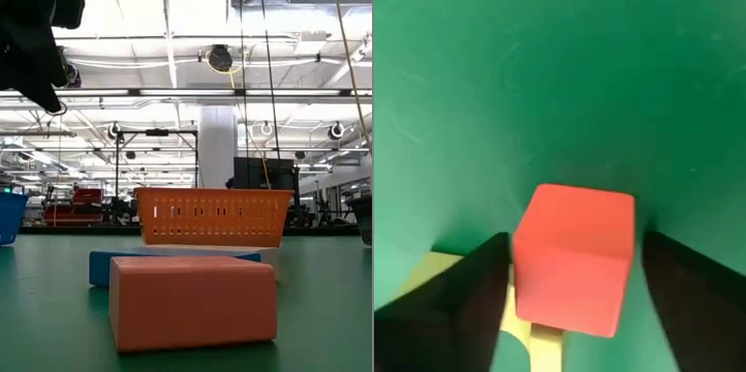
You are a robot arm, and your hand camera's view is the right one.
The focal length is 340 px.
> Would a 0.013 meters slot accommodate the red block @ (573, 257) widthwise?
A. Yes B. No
B.
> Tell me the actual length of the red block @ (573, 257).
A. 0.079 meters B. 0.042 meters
B.
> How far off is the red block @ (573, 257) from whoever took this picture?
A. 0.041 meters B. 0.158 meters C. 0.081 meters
C.
